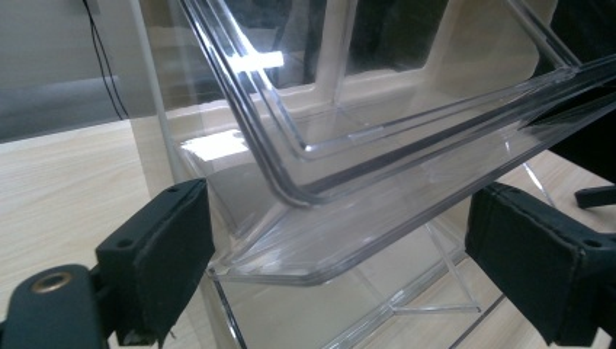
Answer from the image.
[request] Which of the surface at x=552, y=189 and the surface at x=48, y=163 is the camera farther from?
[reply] The surface at x=552, y=189
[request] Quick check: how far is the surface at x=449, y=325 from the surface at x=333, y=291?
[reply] Approximately 9.6 centimeters
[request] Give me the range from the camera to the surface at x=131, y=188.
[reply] Approximately 31.7 centimeters
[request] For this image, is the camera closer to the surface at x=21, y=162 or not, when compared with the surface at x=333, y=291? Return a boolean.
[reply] False
